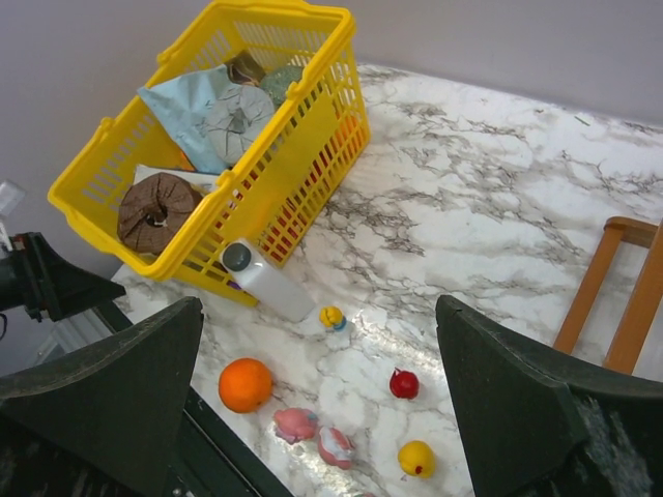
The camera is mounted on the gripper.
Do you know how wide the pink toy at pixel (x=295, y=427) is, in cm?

5.4 centimeters

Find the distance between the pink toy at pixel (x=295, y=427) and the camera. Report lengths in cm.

52.0 centimeters

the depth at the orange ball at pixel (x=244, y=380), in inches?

21.9 inches

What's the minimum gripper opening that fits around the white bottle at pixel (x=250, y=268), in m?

0.047 meters

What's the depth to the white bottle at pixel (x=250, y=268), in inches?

20.2 inches

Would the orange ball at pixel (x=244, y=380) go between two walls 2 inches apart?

no

